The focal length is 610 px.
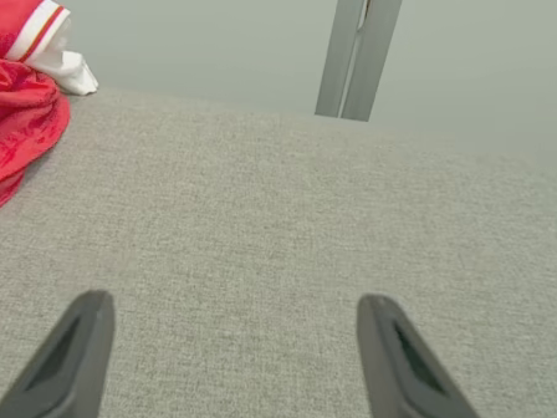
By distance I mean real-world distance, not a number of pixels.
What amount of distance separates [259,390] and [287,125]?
27.0 cm

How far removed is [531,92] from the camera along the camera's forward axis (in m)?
0.853

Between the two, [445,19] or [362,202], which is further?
[445,19]

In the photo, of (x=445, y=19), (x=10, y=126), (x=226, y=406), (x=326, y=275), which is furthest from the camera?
(x=445, y=19)

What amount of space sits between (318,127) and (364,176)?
3.56 inches

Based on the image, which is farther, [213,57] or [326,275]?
[213,57]

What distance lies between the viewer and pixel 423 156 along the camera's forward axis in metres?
0.441

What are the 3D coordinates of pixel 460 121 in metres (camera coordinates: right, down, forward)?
(0.243, -0.115, 0.865)

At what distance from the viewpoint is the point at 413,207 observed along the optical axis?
1.185 feet

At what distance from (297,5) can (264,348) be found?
0.614m

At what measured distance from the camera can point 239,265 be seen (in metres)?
0.286

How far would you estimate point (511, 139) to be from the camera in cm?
87.9

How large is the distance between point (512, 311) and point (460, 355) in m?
0.047

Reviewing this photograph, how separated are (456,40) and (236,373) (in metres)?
0.686

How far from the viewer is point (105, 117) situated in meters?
0.419

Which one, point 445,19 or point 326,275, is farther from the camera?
point 445,19

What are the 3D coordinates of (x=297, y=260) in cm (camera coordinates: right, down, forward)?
(0.9, 2.5, 29.7)

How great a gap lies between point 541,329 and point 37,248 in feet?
0.763

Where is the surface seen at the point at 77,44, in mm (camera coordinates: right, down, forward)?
(-254, -208, 774)

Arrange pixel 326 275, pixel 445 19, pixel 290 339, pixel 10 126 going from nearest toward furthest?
pixel 290 339 < pixel 326 275 < pixel 10 126 < pixel 445 19

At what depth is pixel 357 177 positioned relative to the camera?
0.387 metres

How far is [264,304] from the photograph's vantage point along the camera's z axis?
0.265m

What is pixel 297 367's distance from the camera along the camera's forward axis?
0.237 m
